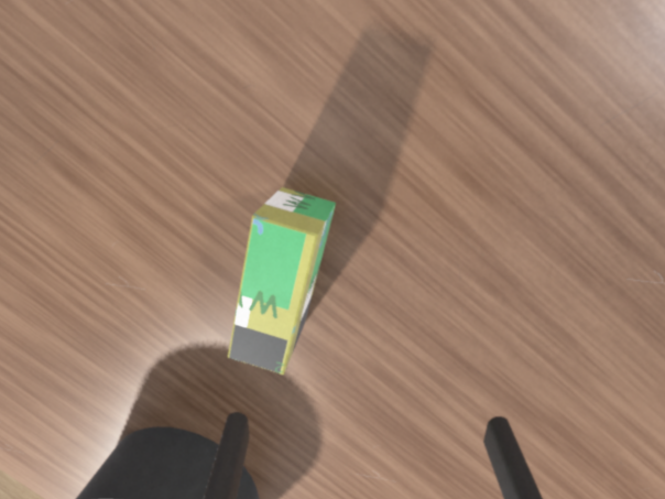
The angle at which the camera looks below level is 65°.
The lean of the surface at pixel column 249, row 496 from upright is 0°.
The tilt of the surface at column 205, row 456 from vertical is 0°.
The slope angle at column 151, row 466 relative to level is 90°.
